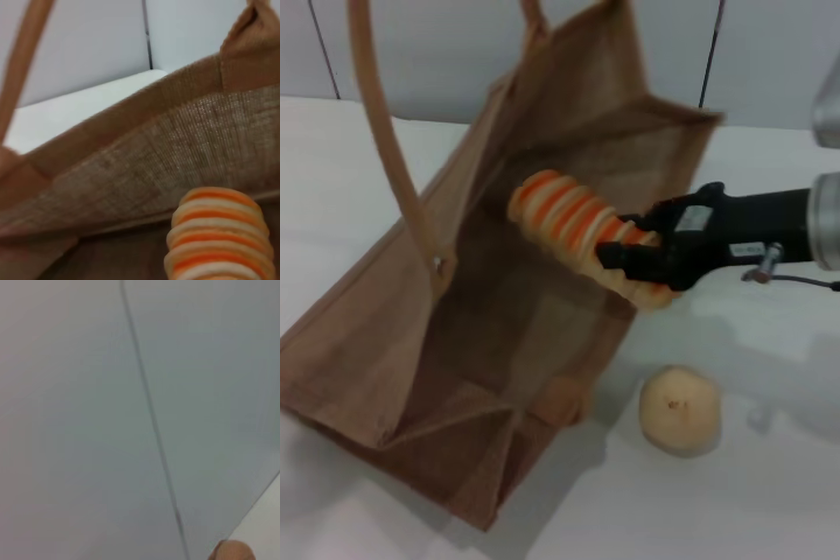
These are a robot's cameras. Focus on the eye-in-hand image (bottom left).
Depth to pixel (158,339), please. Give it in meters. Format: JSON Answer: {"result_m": 0.448}
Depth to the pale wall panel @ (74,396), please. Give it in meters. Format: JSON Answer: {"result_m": 0.374}
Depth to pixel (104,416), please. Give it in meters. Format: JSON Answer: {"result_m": 0.408}
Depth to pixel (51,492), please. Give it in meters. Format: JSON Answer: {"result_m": 0.374}
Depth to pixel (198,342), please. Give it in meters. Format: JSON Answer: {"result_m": 0.506}
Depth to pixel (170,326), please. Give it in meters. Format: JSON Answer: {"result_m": 0.459}
